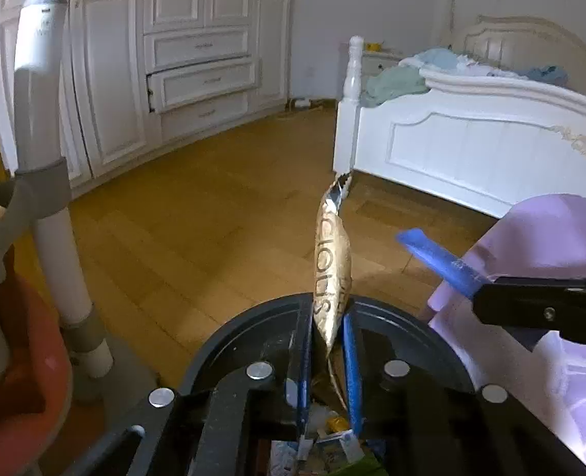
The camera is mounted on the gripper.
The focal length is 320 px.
Not the pixel distance, the real one: how far is the dark bin at (230,352) from the gold wrapper at (332,280)? Answer: Estimated: 24.6 centimeters.
Not the pixel distance, the real one: how far is point (513,190) from point (510,310)? Answer: Estimated: 114.2 centimeters.
Not the pixel distance, the real one: how far is point (98,356) from point (297,84)? Answer: Estimated: 267.1 centimeters.
Not the pixel distance, the real one: how far is point (87,239) from point (412,356)? Answer: Estimated: 131.4 centimeters.
